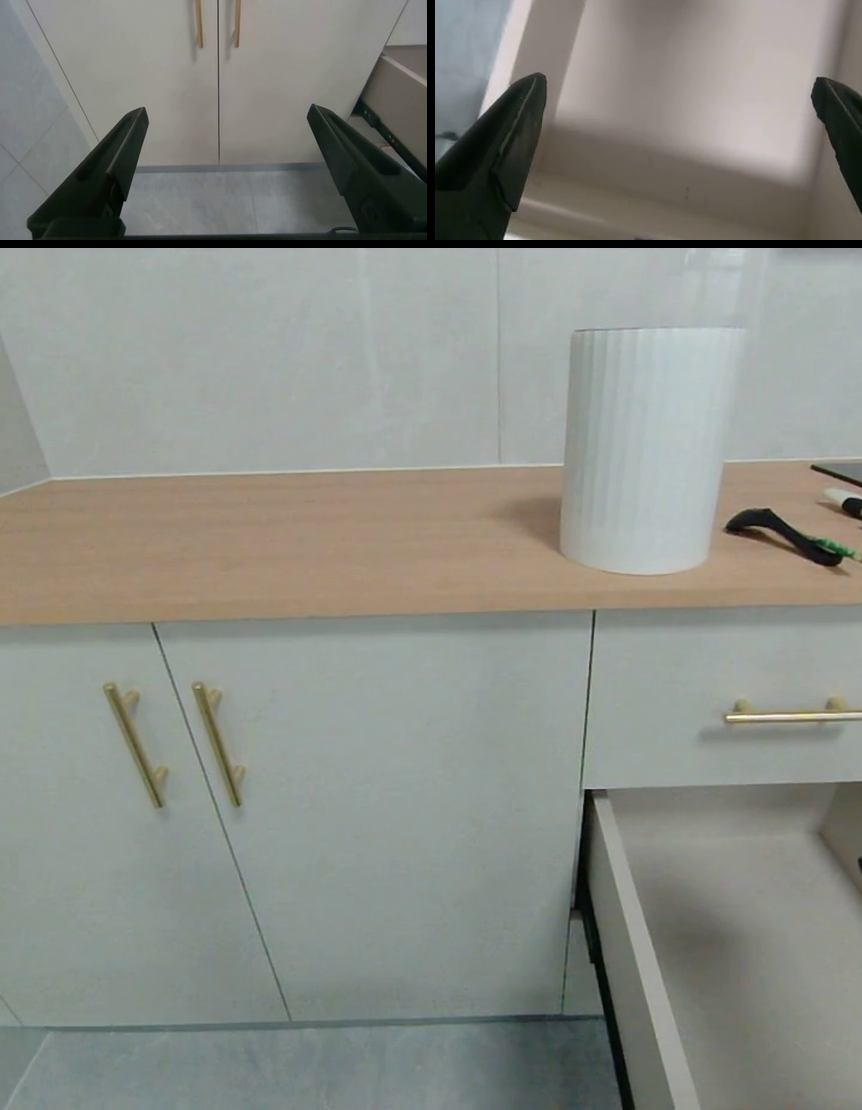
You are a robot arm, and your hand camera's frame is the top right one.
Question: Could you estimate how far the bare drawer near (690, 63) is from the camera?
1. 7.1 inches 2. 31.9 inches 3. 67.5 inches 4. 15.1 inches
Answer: 4

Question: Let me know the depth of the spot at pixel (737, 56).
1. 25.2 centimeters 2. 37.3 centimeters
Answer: 2

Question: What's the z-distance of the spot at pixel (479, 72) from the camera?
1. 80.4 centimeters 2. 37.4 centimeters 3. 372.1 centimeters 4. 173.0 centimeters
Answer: 1

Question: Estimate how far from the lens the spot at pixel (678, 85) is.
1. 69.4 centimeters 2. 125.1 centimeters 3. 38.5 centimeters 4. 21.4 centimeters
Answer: 3

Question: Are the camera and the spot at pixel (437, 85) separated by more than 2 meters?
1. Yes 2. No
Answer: 2

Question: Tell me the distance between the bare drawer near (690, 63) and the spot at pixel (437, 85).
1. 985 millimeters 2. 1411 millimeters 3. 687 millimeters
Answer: 3

